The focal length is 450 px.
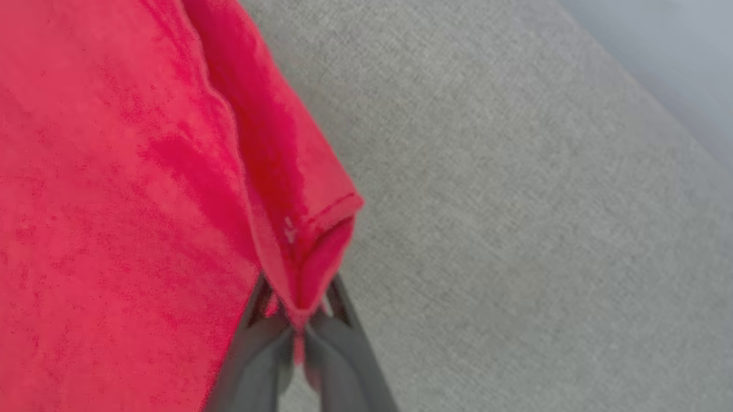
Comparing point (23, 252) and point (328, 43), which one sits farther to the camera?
point (328, 43)

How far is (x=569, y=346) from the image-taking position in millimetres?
222

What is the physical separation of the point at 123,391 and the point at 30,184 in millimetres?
91

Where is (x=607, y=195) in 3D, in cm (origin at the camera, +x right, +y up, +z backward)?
(11.4, 0.5, -23.3)

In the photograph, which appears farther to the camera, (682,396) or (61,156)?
(682,396)

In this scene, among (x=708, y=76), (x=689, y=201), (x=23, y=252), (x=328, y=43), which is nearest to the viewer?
(x=23, y=252)

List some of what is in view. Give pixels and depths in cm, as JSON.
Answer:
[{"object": "pale wall", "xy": [711, 2], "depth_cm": 32.9}]

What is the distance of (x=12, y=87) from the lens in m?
0.153

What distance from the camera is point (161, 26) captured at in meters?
0.165

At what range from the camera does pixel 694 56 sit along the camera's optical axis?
374mm

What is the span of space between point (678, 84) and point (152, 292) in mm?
435

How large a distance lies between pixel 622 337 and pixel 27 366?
269mm

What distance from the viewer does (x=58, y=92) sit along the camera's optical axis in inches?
6.19

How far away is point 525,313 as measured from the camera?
0.214 metres

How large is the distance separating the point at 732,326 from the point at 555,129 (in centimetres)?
15.0

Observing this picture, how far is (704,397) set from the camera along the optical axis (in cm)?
24.9

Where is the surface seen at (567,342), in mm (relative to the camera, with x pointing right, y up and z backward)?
(93, -65, -221)

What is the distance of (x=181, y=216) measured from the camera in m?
0.170
